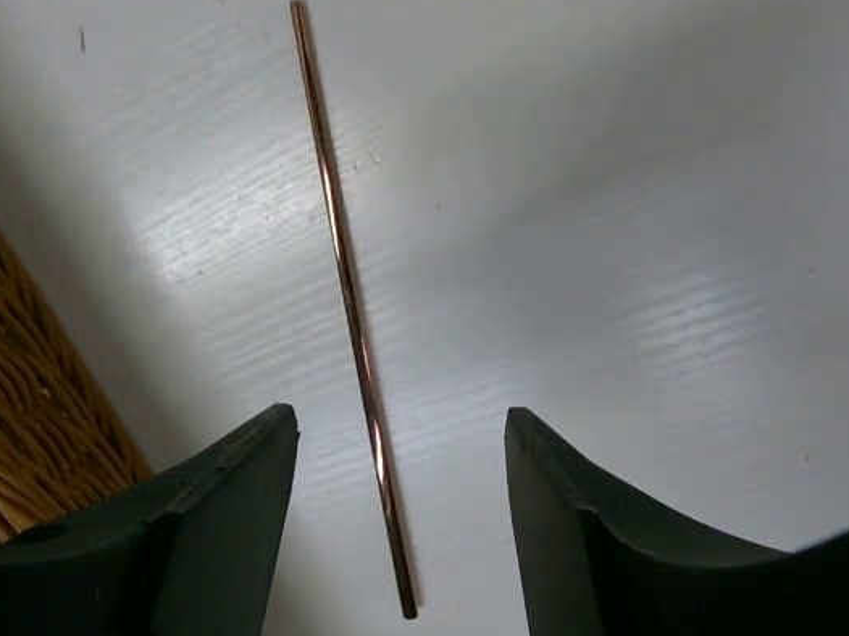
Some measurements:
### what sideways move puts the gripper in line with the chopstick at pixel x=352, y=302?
Left by 1.8 cm.

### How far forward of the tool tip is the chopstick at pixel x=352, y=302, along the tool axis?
About 6.5 cm.

